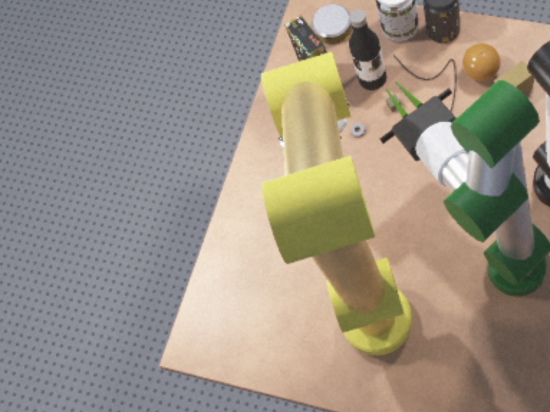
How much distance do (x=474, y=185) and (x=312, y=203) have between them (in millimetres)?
307

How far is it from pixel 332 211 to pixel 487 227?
305mm

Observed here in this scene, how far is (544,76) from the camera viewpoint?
119.1 centimetres

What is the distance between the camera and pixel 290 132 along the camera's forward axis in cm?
110.7

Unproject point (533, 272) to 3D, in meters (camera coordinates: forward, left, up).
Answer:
(1.528, -0.462, -0.120)

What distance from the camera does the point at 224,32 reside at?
9.512 feet

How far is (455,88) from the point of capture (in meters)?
1.734

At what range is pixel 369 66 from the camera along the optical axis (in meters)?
1.692

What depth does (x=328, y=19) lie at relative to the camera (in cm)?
182.7

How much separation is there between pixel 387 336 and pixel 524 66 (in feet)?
1.948

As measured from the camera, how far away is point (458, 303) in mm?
1575

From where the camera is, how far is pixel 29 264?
8.967 ft

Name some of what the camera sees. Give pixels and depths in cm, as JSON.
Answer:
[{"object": "bottle", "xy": [366, 52], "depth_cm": 164.8}, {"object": "can", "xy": [332, 23], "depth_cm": 182.0}, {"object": "jar", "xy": [397, 7], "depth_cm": 169.4}]

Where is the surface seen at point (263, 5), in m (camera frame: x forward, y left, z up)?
(2.907, 0.041, 0.677)
